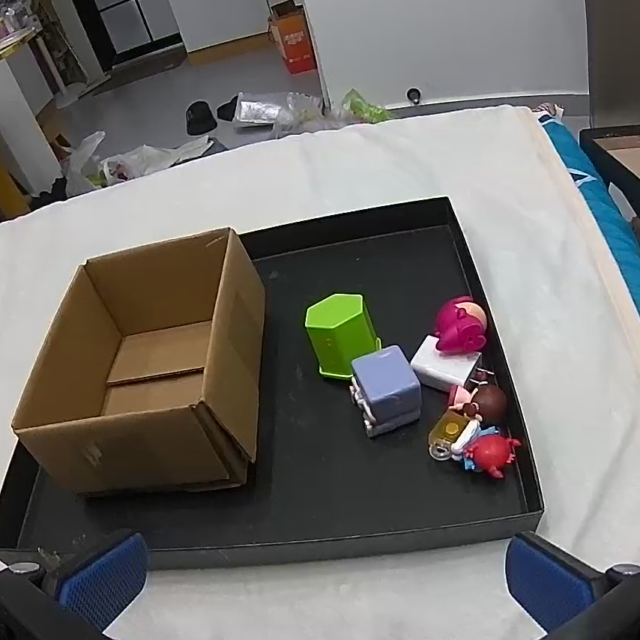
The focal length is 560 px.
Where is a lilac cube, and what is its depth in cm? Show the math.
Position in the image: (385, 387)
Opposite edges: (372, 353), (399, 426)
Size in pixels = √((399 − 372)² + (426 − 353)²) = 78 px
True size ≈ 5.8 cm
Distance from the camera = focal length × true size ÷ size in pixels = 560 × 5.8 ÷ 78 = 41.6 cm
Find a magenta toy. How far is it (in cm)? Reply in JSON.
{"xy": [460, 323], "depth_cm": 41.8}
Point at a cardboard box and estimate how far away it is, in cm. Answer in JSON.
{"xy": [140, 394], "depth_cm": 48.8}
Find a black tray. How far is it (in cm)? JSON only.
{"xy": [327, 492], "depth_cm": 40.4}
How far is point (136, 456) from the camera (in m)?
0.37
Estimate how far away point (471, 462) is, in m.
0.37
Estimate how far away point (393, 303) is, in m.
0.51
